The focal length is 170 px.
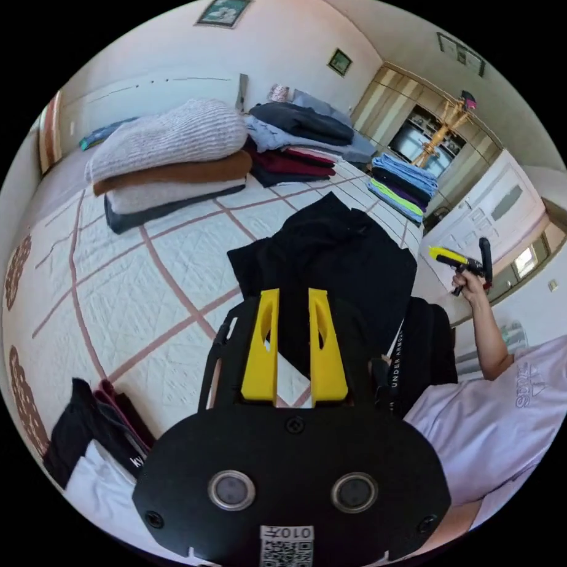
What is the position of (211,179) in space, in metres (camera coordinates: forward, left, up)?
(0.387, 0.191, 0.277)

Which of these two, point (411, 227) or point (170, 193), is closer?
point (170, 193)

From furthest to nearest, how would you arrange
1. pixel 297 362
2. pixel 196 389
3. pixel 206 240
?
1. pixel 206 240
2. pixel 297 362
3. pixel 196 389

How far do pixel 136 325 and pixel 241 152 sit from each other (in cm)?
51.7

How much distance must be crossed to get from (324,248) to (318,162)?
462 mm

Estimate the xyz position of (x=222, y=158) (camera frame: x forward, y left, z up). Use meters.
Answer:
(0.381, 0.164, 0.337)

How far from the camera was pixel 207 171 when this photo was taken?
36.4cm

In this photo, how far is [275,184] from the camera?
0.595 m

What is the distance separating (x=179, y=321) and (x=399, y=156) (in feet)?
16.892

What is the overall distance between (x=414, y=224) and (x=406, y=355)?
956 millimetres

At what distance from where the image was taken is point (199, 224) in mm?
392

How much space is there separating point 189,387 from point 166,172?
1.383 feet

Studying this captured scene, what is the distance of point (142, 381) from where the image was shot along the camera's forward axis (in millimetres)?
195

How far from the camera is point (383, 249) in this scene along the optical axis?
0.562 meters

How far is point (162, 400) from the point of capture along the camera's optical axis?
19.1 centimetres

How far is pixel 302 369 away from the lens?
278 mm

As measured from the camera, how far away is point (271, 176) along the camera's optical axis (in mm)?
570

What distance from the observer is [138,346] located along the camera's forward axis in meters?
0.220

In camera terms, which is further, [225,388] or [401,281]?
[401,281]

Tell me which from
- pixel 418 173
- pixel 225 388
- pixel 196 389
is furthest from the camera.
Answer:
pixel 418 173

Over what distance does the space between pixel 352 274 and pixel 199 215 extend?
43.3 cm

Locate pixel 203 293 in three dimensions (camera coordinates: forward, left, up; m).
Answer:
(0.308, 0.152, -0.018)
